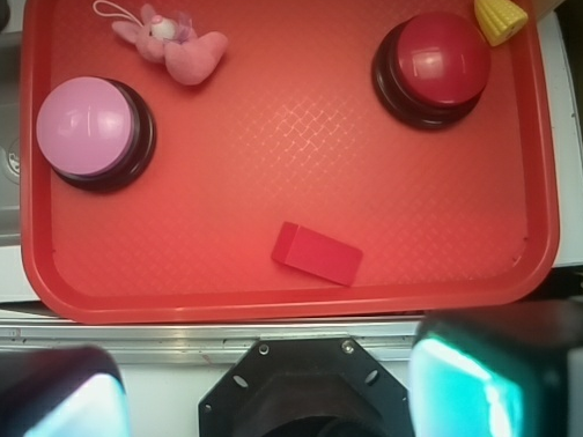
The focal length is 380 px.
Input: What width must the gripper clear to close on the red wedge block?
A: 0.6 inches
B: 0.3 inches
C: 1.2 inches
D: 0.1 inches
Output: C
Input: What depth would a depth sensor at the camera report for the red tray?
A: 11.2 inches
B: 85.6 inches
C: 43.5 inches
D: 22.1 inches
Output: A
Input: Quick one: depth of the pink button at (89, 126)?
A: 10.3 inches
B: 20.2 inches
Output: A
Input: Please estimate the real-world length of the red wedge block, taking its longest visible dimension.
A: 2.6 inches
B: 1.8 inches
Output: A
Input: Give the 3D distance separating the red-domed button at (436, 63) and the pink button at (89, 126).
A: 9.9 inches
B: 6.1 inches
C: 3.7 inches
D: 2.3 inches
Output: A
